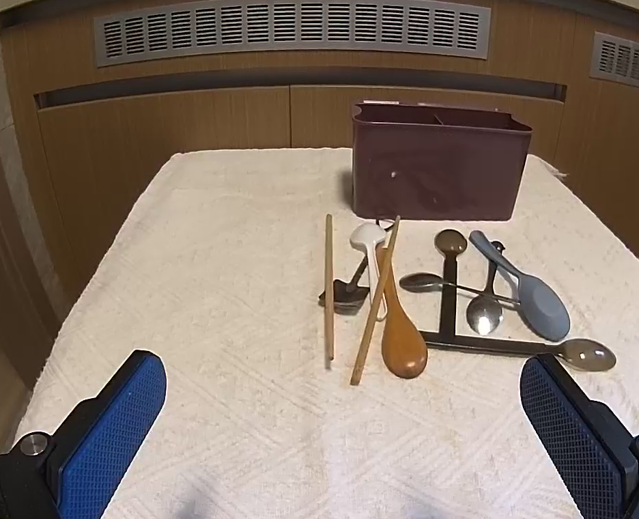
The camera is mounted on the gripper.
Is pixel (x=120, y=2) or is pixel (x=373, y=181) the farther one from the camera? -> pixel (x=120, y=2)
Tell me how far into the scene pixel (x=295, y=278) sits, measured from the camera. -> approximately 35.5cm
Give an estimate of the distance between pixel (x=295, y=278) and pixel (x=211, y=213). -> approximately 14.5cm
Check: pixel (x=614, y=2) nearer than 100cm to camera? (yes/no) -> yes
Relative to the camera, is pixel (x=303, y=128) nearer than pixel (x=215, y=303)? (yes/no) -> no
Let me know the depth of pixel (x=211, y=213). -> approximately 44.2cm
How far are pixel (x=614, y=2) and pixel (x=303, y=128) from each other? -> approximately 54.8cm
